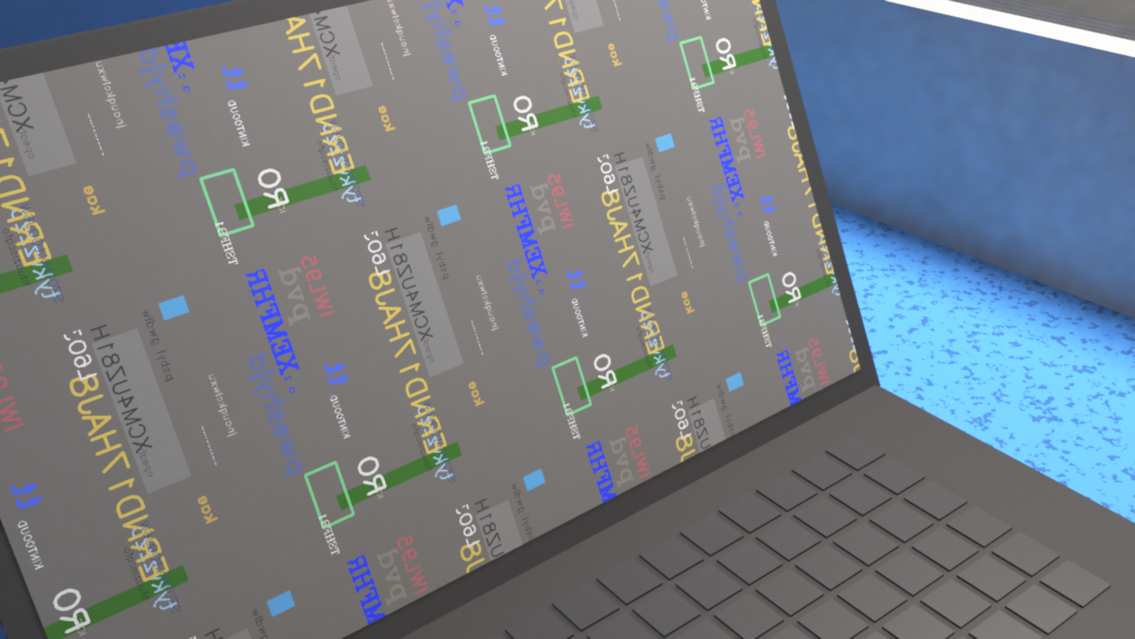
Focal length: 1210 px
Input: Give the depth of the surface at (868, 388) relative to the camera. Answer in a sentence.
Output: It's roughly 20.0 in from the lens.
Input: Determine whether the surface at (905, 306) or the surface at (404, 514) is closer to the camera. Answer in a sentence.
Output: The surface at (404, 514) is the nearer one.
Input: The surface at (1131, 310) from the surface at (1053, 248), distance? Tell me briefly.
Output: ~1.8 in
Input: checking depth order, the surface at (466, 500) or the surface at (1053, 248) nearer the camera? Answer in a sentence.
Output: The surface at (466, 500) is closer to the camera.
